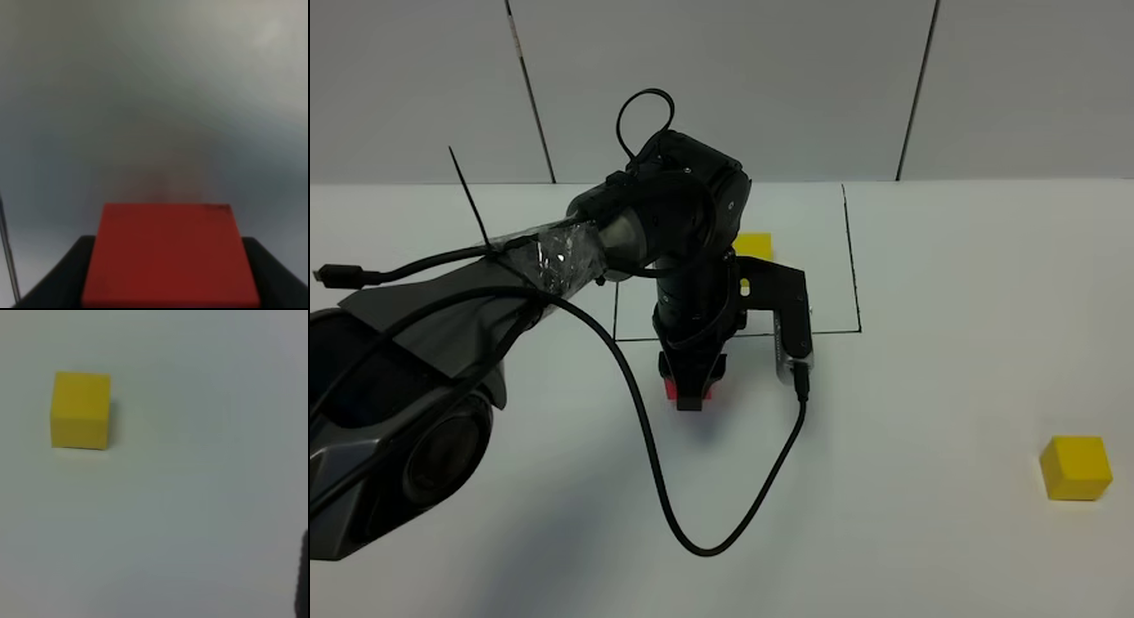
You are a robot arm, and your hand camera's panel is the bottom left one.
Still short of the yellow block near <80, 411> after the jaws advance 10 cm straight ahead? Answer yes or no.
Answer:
Yes
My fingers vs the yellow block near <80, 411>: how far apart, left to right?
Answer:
Estimate: 1.3 cm left.
